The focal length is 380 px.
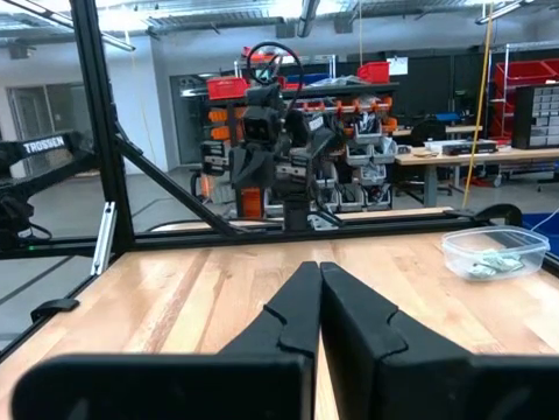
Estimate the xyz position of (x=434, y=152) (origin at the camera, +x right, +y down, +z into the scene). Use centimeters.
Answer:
(95.8, -35.5, 231.6)

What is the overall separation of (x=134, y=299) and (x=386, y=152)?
199.2 cm

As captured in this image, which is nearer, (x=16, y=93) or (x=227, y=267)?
(x=227, y=267)

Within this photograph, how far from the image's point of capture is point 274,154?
60.6 cm

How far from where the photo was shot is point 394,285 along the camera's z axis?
0.55m

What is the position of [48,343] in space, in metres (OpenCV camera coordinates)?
(-0.284, 0.164, 0.459)

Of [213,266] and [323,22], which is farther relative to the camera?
[323,22]

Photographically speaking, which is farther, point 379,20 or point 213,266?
point 379,20

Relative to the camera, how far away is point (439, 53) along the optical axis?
435.8 cm

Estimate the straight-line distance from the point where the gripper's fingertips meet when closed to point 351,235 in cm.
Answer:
66.4

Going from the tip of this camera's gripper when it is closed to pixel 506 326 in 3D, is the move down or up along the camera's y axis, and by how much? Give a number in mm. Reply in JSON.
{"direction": "down", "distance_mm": 114}

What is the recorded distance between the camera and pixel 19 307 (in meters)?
2.53

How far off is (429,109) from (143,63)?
11.955 feet

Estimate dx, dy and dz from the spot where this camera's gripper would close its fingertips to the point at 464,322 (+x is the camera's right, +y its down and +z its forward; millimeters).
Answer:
(207, 113, 332)

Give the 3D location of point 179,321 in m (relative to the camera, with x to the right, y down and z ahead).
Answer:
(-0.130, 0.145, 0.489)

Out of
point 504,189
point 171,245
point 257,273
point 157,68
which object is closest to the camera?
point 257,273

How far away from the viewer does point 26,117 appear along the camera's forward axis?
4978 mm

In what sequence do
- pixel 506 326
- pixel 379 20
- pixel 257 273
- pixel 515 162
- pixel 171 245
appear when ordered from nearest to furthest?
pixel 506 326
pixel 257 273
pixel 171 245
pixel 515 162
pixel 379 20

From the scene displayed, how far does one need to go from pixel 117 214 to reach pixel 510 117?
3.77 m

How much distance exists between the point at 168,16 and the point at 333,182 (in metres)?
3.66

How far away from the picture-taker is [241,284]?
58.7 centimetres

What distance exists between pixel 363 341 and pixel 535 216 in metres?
3.28

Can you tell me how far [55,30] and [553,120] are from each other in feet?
17.93

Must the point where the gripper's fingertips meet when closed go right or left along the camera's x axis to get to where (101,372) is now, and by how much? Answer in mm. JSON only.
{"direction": "left", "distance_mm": 28}

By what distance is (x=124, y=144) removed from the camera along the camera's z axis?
0.72 meters

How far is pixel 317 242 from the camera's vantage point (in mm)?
750

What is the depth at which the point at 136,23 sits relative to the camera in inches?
184.99
